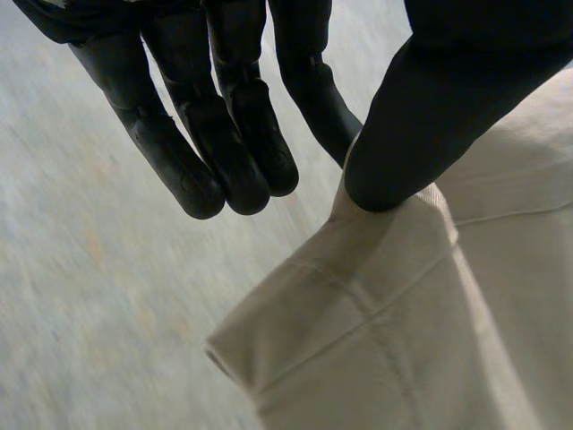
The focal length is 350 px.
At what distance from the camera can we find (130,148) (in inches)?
23.27
